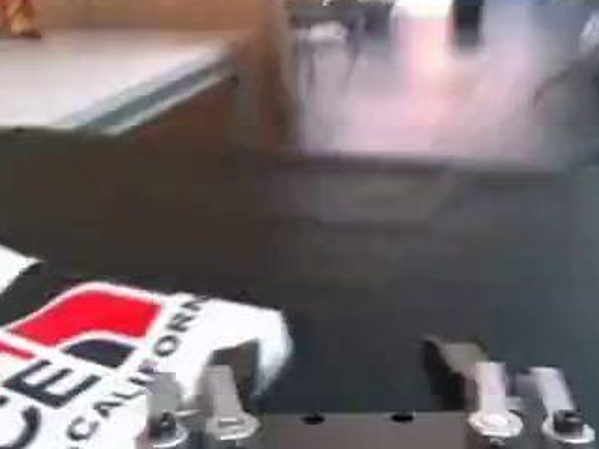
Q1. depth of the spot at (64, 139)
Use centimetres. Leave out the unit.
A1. 66.8

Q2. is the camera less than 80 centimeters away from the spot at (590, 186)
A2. Yes

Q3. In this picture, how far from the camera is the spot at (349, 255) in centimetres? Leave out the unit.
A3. 39.7

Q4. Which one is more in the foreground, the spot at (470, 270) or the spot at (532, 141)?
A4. spot at (470, 270)

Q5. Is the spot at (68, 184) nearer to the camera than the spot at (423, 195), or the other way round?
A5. spot at (423, 195)

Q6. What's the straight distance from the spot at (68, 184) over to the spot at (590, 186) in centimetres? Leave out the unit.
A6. 43.7

